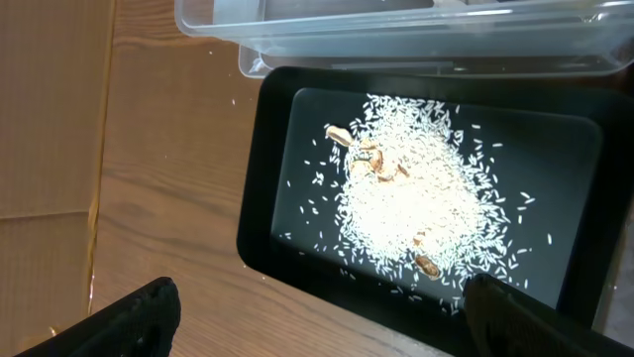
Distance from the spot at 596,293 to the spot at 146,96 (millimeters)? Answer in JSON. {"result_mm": 500}
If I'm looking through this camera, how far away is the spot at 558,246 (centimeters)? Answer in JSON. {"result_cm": 22.2}
